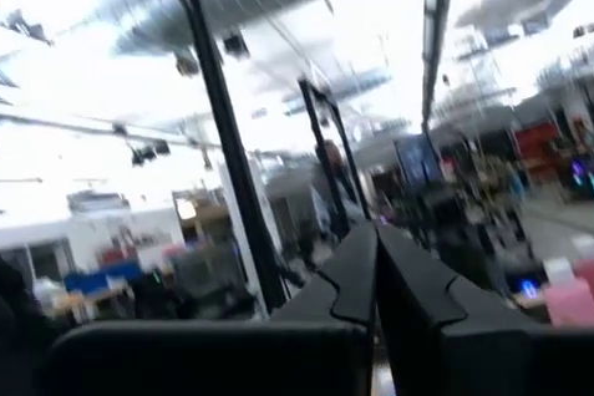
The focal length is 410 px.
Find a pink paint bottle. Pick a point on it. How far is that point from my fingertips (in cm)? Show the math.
Where the fingertips would meet: pixel (378, 240), depth: about 10.9 cm
Pink paint bottle: pixel (572, 306), depth: about 45.6 cm
Ahead = object depth - fingertip depth = 45.6 - 10.9 = 34.7 cm
Right of the fingertips: about 25.4 cm
Down from the fingertips: about 13.5 cm
Straight-line distance = sqrt(ahead^2 + right^2 + down^2) = sqrt(34.7^2 + 25.4^2 + 13.5^2) = 45.1 cm
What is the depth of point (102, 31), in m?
2.71
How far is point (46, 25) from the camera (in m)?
2.45
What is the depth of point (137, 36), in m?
2.86
